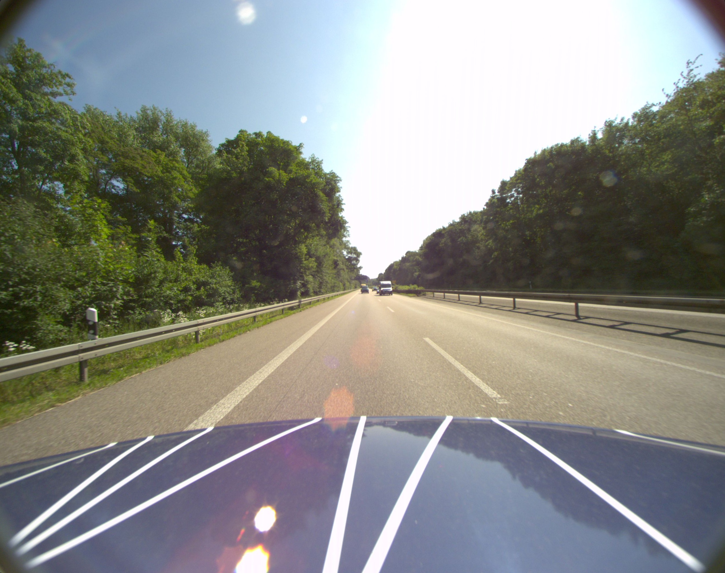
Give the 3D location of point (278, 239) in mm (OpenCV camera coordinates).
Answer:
(-7548, -4382, 22565)

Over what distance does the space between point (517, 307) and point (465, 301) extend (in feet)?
23.2

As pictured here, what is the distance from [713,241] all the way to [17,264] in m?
31.8

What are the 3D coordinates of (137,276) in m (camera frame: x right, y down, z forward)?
(-6.82, -0.39, 7.69)

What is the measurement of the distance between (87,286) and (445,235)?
7071 centimetres

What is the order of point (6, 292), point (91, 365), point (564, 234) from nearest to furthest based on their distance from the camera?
point (91, 365) < point (6, 292) < point (564, 234)

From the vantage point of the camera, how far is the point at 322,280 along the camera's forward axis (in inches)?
1365

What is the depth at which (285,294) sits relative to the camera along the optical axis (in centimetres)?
2026

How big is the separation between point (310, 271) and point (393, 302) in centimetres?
1183

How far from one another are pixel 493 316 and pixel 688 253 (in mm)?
18395

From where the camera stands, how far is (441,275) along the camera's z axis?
7730 centimetres

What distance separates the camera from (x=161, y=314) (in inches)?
325

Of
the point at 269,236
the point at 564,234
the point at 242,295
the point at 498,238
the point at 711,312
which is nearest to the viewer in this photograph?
the point at 711,312

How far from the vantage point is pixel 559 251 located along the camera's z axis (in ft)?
103

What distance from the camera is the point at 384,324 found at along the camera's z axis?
36.4ft

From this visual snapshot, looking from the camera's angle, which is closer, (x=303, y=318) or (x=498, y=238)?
(x=303, y=318)

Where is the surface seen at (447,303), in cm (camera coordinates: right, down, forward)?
(686, 116, 2097)

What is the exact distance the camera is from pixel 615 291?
817 inches

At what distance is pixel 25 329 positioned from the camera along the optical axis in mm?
4923

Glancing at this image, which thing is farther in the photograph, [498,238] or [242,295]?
[498,238]

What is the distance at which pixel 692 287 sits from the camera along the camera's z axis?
17.7 meters

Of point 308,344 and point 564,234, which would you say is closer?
point 308,344

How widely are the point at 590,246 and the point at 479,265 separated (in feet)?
80.2
